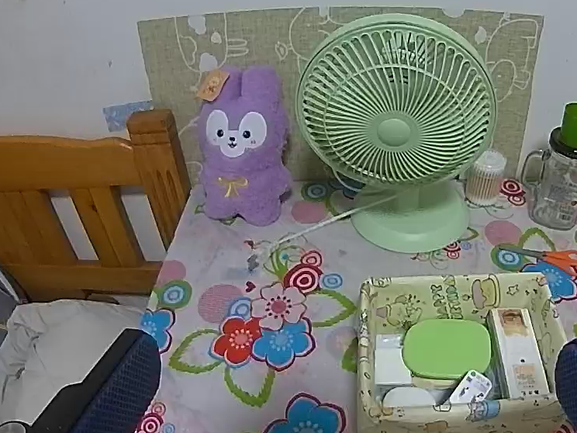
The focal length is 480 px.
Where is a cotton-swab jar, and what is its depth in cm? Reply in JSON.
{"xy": [484, 178], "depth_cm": 69.7}
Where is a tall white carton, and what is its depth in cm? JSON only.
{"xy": [522, 352], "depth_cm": 44.1}
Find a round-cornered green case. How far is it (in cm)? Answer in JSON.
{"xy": [446, 346], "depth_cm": 46.9}
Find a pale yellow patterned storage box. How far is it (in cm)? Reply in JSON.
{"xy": [455, 423], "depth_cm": 36.2}
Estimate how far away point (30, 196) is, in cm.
74.5
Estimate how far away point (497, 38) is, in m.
0.648
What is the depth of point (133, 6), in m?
0.592
